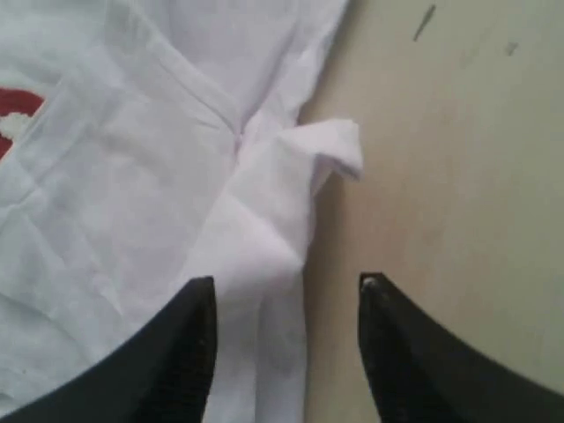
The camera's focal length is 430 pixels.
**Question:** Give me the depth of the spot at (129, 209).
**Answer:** about 23.8 cm

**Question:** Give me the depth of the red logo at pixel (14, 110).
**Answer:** about 23.1 cm

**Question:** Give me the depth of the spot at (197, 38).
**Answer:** about 20.3 cm

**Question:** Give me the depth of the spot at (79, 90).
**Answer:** about 22.3 cm

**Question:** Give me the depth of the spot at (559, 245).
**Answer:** about 15.9 cm

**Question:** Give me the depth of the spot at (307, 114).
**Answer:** about 19.2 cm

